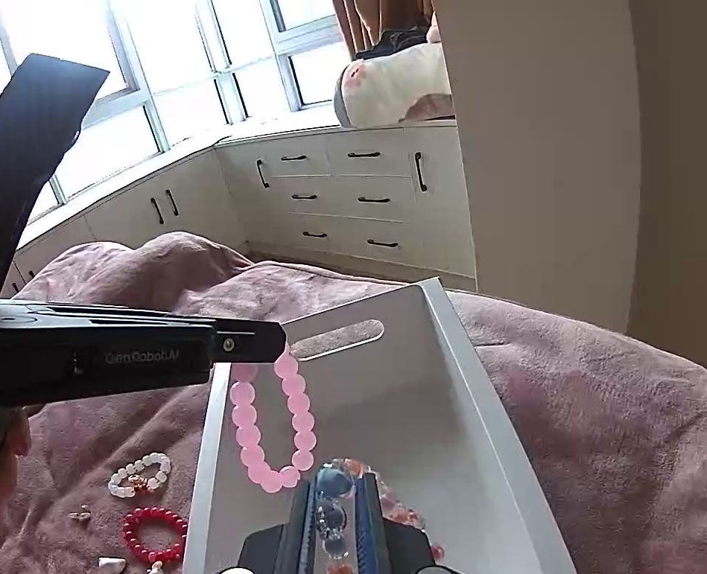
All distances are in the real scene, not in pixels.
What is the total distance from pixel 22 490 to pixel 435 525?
1.471ft

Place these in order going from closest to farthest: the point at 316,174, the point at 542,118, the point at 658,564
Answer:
1. the point at 658,564
2. the point at 542,118
3. the point at 316,174

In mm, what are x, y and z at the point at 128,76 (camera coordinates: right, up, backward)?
(-1245, 1274, -2211)

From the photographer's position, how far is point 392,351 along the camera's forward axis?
1.242 feet

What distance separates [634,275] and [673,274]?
0.282 ft

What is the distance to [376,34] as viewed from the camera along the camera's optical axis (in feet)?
5.38

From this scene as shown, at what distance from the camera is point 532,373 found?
1.218 ft

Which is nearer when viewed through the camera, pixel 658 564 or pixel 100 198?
pixel 658 564

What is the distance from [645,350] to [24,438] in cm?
45.1

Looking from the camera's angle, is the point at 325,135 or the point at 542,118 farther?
the point at 325,135

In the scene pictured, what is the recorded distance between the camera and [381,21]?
1585 mm

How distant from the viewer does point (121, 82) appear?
7.234 ft

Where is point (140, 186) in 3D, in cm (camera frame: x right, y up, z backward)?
(-91.3, 47.3, -182.3)

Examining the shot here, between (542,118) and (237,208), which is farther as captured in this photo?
(237,208)

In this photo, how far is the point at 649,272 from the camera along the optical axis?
77.7cm

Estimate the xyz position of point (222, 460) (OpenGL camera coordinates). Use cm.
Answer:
(-8.1, -10.4, -25.7)

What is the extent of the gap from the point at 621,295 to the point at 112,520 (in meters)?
0.95

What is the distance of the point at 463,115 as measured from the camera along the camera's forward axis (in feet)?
2.88

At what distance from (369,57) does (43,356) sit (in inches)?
58.95

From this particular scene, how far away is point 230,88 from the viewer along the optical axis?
267.6cm

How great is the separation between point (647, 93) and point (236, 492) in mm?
831

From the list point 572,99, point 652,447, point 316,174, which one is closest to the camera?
point 652,447

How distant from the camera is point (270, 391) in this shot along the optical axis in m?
0.35
